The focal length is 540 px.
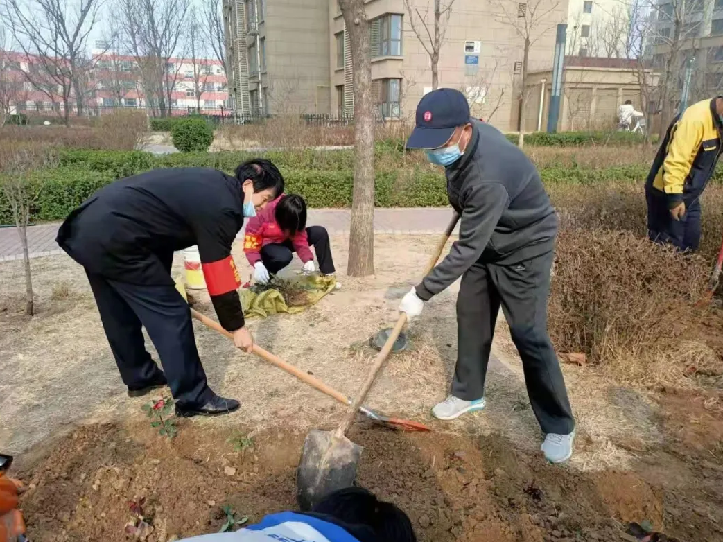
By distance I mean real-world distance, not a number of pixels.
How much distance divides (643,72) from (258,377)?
14252 mm

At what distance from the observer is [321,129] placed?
44.7ft

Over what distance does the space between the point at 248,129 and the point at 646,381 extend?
1435 centimetres

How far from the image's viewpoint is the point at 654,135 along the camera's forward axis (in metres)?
19.3

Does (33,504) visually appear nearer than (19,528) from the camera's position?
No

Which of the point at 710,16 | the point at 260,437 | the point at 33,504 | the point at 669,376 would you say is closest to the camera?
the point at 33,504

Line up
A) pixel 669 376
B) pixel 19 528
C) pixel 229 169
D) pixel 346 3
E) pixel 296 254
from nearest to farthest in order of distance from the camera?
pixel 19 528, pixel 669 376, pixel 346 3, pixel 296 254, pixel 229 169

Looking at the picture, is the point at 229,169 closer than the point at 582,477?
No

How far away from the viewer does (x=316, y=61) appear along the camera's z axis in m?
30.5

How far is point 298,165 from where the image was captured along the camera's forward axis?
10.9 metres

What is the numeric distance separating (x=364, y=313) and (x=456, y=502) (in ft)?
7.31

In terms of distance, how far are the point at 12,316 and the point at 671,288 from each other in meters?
4.86

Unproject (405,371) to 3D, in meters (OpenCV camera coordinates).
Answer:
(0.28, 0.64, 3.48)

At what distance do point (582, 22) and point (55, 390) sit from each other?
55315 millimetres

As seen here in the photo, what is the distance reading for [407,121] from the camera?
1373 centimetres

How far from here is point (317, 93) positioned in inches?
1206

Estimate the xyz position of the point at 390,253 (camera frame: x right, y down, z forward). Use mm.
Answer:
(340, -207, 6349)

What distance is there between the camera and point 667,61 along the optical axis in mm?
12883

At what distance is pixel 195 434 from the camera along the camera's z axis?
2.77 meters

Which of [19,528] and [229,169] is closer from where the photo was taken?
[19,528]

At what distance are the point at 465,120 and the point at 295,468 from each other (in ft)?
5.70

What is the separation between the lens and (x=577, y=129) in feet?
81.8

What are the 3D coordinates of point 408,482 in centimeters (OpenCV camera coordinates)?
(21, 94, 241)
